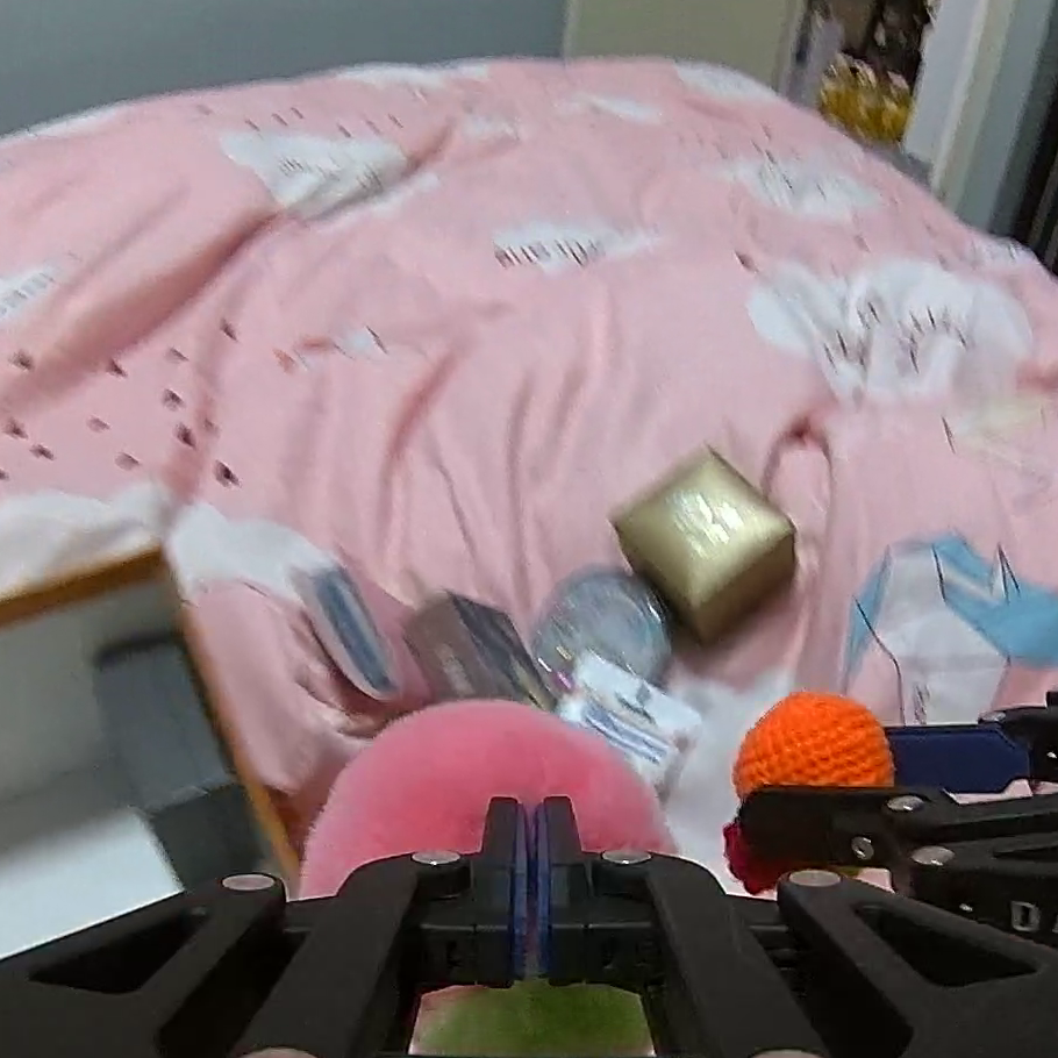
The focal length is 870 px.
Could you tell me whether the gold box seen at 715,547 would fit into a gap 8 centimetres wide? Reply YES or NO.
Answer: YES
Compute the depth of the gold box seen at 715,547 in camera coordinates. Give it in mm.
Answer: 367 millimetres
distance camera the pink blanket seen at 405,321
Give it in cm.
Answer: 59.6 centimetres
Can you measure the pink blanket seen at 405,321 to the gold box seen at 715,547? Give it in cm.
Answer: 33.8 centimetres
